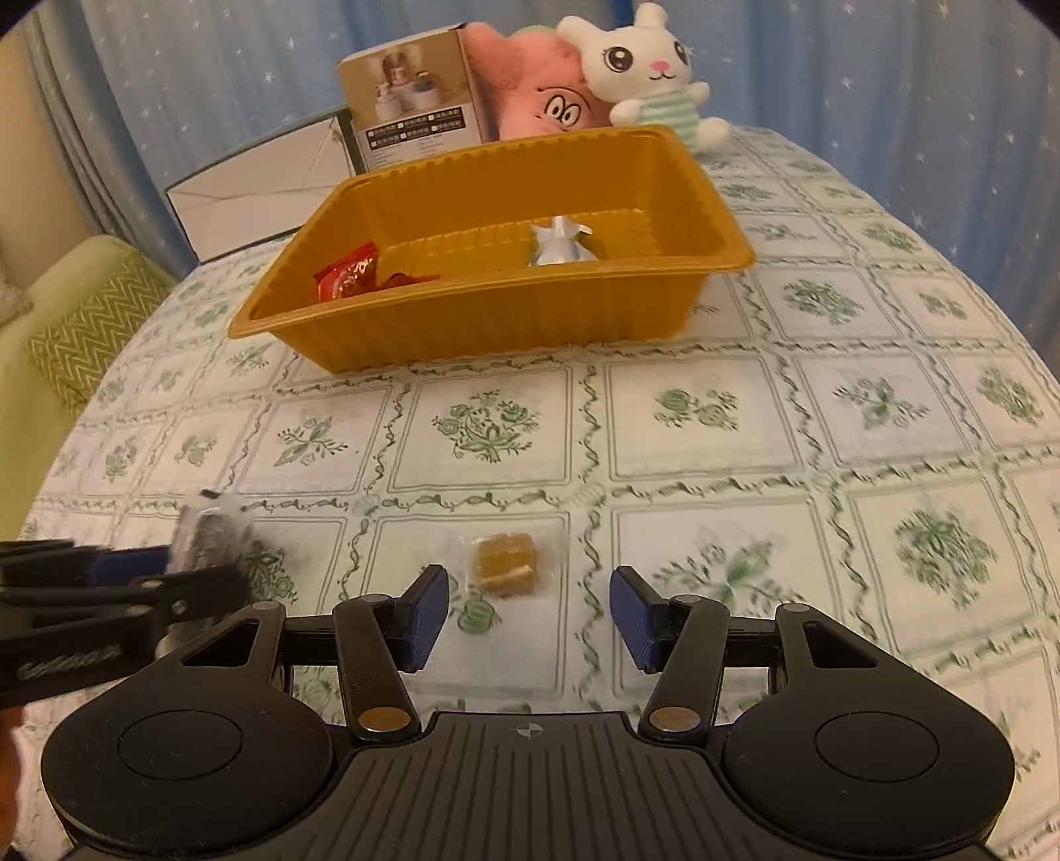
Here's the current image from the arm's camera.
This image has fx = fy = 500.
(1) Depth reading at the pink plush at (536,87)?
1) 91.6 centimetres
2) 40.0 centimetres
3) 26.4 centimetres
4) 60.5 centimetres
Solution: 2
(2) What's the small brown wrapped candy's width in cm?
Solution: 2.4 centimetres
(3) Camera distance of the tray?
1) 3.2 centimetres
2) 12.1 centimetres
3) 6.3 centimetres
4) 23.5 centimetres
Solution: 4
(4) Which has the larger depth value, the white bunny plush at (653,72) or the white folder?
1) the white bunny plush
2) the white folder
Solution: 2
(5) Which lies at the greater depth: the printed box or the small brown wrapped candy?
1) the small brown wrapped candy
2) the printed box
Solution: 2
